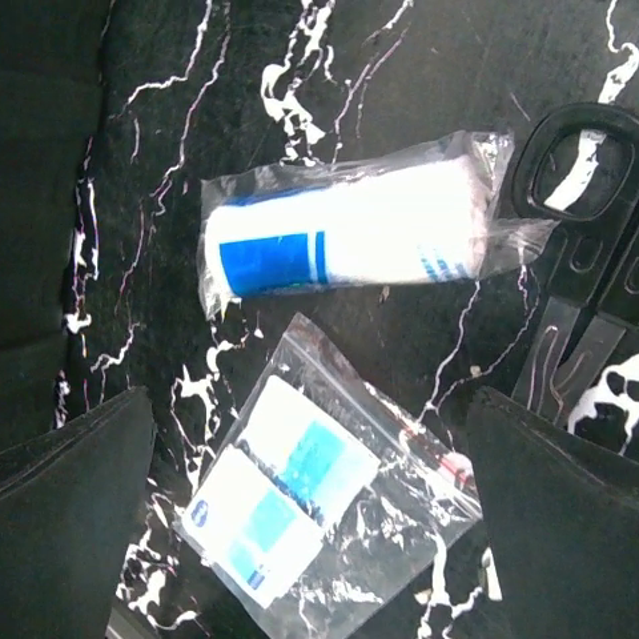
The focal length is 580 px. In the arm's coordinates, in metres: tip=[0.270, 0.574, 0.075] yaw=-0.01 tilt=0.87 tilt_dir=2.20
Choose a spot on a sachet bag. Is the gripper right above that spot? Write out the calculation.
Sachet bag: at (310, 482)
Spot straight below the gripper: (394, 358)
Error right in the picture ≈ -0.030 m
Error up in the picture ≈ -0.052 m
Picture right, in the arm's axes = (cos(yaw), sin(yaw)) = (cos(-0.01), sin(-0.01)) = (1.000, -0.010)
Picture up, in the arm's axes = (-sin(yaw), cos(yaw)) = (0.010, 1.000)
Move = error right × picture right + error up × picture up = -0.030 × (1.000, -0.010) + (-0.052) × (0.010, 1.000) = (-0.031, -0.052) m
Target = tip + move = (0.270, 0.574) + (-0.031, -0.052) = (0.239, 0.522) m
Length of the move = √((-0.031)² + (-0.052)²) = 0.061 m
Lined up (within 0.02 m)? 0.061 ≥ 0.02, so no
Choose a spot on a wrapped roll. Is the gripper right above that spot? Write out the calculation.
Wrapped roll: at (350, 240)
Spot straight below the gripper: (394, 358)
Error right in the picture ≈ 0.003 m
Error up in the picture ≈ 0.039 m
Picture right, in the arm's axes = (cos(yaw), sin(yaw)) = (cos(-0.01), sin(-0.01)) = (1.000, -0.010)
Picture up, in the arm's axes = (-sin(yaw), cos(yaw)) = (0.010, 1.000)
Move = error right × picture right + error up × picture up = 0.003 × (1.000, -0.010) + 0.039 × (0.010, 1.000) = (0.003, 0.039) m
Target = tip + move = (0.270, 0.574) + (0.003, 0.039) = (0.273, 0.613) m
Length of the move = √(0.003² + 0.039²) = 0.039 m
Lined up (within 0.02 m)? 0.039 ≥ 0.02, so no
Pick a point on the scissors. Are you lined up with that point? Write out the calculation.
Scissors: at (617, 253)
Spot straight below the gripper: (394, 358)
Error right in the picture ≈ 0.063 m
Error up in the picture ≈ 0.037 m
Picture right, in the arm's axes = (cos(yaw), sin(yaw)) = (cos(-0.01), sin(-0.01)) = (1.000, -0.010)
Picture up, in the arm's axes = (-sin(yaw), cos(yaw)) = (0.010, 1.000)
Move = error right × picture right + error up × picture up = 0.063 × (1.000, -0.010) + 0.037 × (0.010, 1.000) = (0.063, 0.036) m
Target = tip + move = (0.270, 0.574) + (0.063, 0.036) = (0.333, 0.610) m
Length of the move = √(0.063² + 0.036²) = 0.073 m
Lined up (within 0.02 m)? 0.073 ≥ 0.02, so no
